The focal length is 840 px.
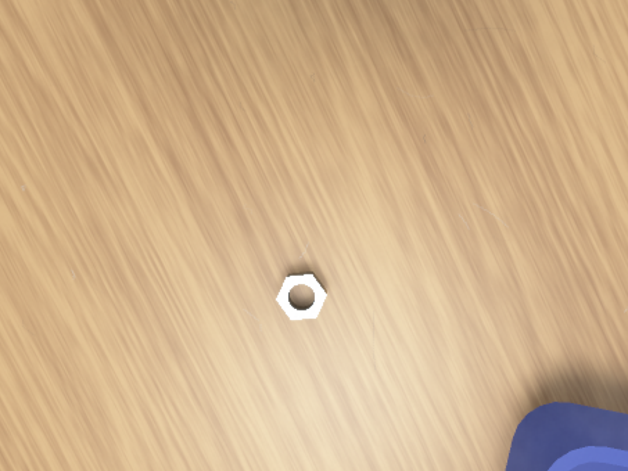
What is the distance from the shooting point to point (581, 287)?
0.374 m

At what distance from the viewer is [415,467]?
0.387 meters

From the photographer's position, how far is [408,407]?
384 mm

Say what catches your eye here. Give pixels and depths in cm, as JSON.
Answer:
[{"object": "nut", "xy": [295, 309], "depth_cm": 37.2}]

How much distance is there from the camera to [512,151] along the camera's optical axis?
369 mm

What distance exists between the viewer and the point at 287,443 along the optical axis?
0.389 meters

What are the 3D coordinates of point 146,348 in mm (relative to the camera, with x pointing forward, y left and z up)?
(387, 76, -52)

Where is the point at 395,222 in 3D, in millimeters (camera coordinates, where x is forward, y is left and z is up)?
(375, -37, 6)

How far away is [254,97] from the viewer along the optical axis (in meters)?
0.373

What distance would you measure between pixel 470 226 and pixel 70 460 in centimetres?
21.4

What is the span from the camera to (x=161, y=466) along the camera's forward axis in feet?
1.289

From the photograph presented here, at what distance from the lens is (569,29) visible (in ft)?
1.189
